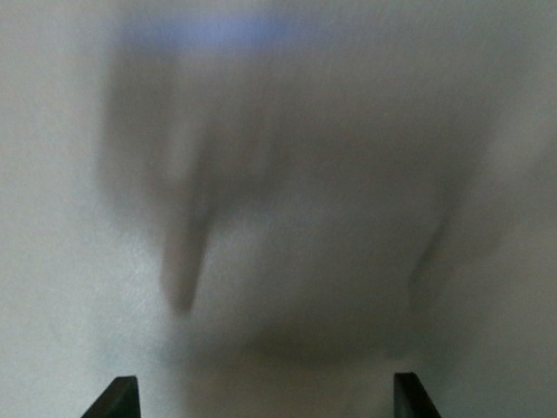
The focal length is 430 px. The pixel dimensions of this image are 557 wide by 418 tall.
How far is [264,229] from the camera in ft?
0.485

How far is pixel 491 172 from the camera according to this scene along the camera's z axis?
5.40 inches

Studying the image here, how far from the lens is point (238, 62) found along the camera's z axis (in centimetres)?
12.3

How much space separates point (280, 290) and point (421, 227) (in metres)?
0.055

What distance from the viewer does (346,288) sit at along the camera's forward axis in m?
0.159

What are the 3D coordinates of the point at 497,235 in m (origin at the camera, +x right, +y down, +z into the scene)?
(0.077, 0.009, 0.148)

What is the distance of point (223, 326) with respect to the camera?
0.168 meters

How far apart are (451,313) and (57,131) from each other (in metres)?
0.152

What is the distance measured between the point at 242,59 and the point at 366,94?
37 mm

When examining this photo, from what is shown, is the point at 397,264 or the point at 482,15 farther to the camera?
the point at 397,264

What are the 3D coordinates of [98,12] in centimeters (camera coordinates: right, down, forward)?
(-4.8, -5.2, 11.8)

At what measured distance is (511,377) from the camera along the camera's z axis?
18.1cm

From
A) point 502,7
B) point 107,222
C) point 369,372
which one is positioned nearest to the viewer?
point 502,7

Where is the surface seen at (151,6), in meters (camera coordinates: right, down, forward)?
(-0.033, -0.054, 0.117)

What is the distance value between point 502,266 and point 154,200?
0.411 feet

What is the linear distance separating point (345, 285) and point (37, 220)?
10.9cm

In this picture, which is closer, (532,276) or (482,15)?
(482,15)

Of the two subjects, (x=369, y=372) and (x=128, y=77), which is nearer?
(x=128, y=77)

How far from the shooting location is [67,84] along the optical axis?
127 millimetres

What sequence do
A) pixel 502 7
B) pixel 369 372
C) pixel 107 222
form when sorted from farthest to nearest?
pixel 369 372 > pixel 107 222 > pixel 502 7

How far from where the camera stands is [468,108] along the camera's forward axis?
0.420 ft

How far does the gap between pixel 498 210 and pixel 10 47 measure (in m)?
0.156

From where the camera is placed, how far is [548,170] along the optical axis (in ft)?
0.448
